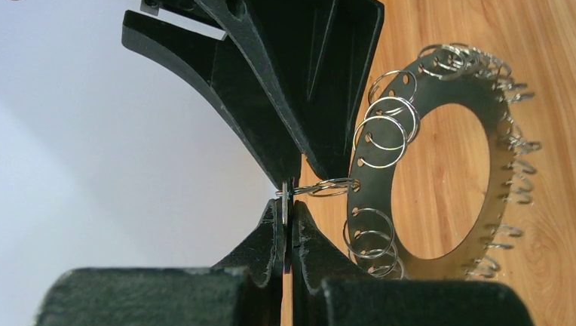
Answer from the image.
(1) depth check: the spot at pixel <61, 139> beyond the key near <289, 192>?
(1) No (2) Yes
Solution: 2
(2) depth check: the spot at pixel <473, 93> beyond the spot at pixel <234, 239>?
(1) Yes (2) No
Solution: 2
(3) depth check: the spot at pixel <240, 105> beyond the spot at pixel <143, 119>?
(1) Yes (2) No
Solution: 2
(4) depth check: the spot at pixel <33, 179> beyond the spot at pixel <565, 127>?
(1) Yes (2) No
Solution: 1
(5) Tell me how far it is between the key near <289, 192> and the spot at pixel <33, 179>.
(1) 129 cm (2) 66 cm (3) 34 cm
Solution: 2
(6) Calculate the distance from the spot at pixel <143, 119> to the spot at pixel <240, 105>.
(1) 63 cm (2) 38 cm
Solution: 1
